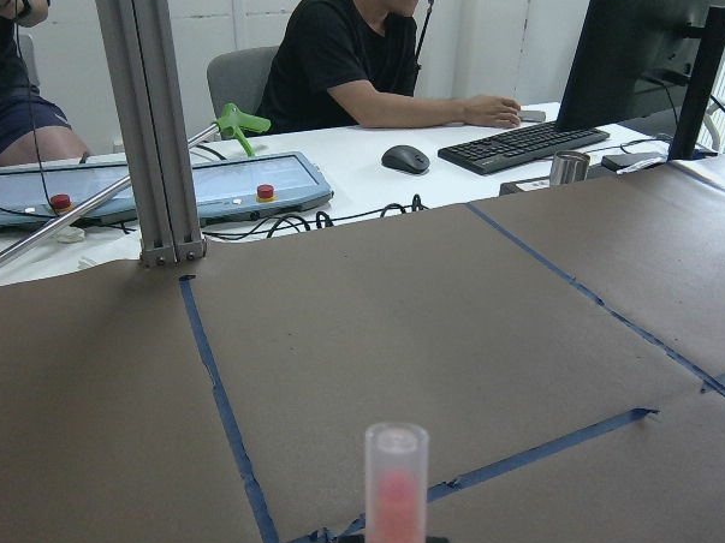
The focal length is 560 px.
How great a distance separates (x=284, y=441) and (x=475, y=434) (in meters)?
0.148

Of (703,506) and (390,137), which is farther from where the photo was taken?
(390,137)

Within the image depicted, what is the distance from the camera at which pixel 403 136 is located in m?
1.357

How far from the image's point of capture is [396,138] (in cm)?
133.7

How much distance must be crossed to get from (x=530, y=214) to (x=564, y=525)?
48.2 centimetres

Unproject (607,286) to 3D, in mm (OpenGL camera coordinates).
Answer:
(271, -17, -621)

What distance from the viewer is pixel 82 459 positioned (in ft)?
1.326

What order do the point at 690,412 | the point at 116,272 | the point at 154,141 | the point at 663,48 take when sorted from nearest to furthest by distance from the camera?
the point at 690,412, the point at 154,141, the point at 116,272, the point at 663,48

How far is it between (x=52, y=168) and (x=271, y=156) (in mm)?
412

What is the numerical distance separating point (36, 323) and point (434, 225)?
1.548 ft

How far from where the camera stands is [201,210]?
0.922 metres

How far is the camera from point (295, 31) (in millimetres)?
1385

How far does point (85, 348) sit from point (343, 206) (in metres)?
0.584

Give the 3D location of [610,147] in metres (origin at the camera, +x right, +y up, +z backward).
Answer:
(0.568, 0.286, -1.289)

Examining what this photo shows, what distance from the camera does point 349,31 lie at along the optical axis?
1.383 m

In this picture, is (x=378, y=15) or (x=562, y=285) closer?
(x=562, y=285)

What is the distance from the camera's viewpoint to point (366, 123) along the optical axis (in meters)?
1.400

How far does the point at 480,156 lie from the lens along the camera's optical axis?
1182 mm

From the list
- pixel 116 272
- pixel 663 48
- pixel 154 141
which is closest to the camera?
pixel 154 141

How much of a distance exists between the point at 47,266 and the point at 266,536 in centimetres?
62.9

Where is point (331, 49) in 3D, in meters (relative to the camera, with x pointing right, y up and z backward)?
(-0.076, 0.537, -1.355)

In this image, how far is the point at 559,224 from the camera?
2.458 feet

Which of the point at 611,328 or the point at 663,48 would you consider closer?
the point at 611,328
